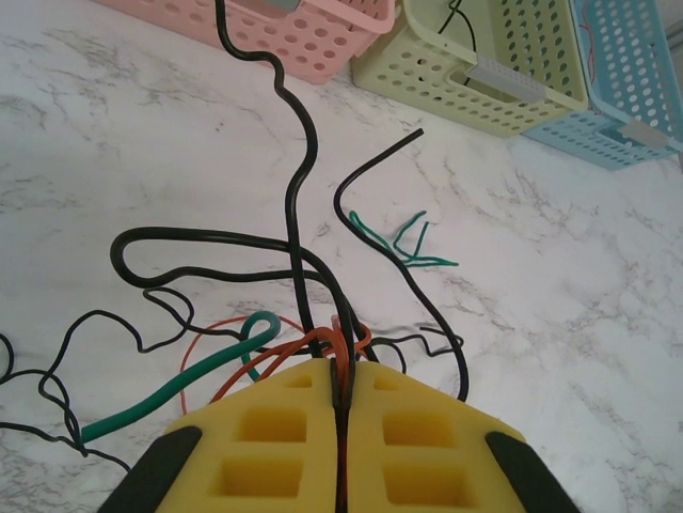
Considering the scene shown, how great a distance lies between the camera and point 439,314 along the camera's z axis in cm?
33.6

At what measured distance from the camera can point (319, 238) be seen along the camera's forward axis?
0.976ft

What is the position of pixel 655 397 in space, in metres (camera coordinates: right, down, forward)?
(0.357, 0.159, 0.465)

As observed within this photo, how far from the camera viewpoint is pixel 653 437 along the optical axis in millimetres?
444

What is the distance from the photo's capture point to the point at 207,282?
0.826ft

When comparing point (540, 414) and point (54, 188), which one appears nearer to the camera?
point (54, 188)

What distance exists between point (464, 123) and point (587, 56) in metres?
0.311

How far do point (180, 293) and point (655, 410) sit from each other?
1.690 ft

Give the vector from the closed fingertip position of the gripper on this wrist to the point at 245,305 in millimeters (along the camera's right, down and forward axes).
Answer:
(-60, 1, 165)

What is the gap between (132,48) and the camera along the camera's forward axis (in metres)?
0.263

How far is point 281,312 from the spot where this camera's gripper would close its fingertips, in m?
0.180

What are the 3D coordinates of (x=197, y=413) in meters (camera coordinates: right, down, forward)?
(-0.024, 0.026, 0.069)

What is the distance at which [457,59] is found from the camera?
0.299 metres

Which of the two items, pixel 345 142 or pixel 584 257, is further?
pixel 584 257

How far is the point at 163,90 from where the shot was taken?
0.266 metres

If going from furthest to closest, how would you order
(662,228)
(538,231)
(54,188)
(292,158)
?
(662,228) > (538,231) > (292,158) > (54,188)

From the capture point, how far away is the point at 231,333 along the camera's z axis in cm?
24.7

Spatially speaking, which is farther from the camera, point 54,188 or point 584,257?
point 584,257

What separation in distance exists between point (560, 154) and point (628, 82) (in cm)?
16.7

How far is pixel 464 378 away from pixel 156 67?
12.48 inches

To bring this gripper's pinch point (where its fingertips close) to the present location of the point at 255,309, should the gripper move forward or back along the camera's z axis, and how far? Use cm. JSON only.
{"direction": "forward", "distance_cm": 16.7}

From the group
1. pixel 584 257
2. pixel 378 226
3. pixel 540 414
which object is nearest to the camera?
pixel 378 226

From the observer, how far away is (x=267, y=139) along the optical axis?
0.295m

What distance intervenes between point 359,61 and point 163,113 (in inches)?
6.29

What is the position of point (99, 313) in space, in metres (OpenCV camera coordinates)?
(-0.128, 0.031, 0.220)

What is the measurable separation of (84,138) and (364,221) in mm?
190

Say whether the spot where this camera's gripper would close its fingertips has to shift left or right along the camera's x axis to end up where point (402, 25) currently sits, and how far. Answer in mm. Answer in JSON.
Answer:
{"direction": "right", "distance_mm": 41}
